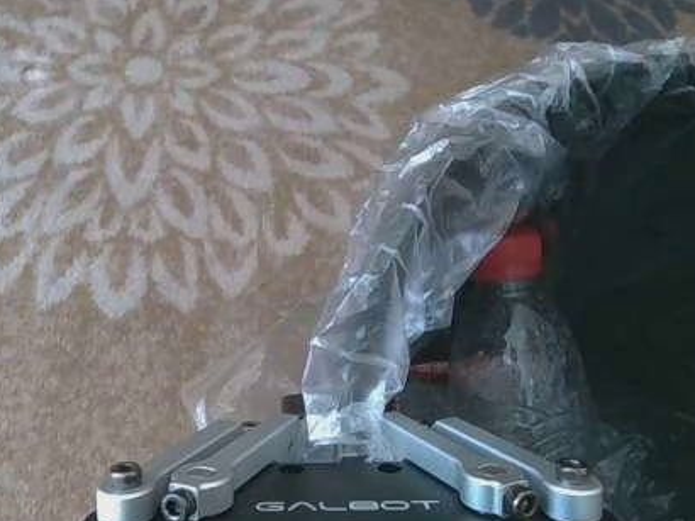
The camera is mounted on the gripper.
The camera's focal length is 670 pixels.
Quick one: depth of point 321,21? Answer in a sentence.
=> From the lens, point 321,21 is about 61.3 centimeters away.
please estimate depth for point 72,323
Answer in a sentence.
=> Looking through the camera, point 72,323 is about 45.3 centimeters away.
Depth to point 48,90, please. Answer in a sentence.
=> Point 48,90 has a depth from the camera of 52.9 centimeters.
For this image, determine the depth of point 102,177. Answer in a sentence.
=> The depth of point 102,177 is 50.5 centimeters.
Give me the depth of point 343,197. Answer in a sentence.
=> The distance from the camera to point 343,197 comes out to 53.7 centimeters.
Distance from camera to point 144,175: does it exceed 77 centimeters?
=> No.
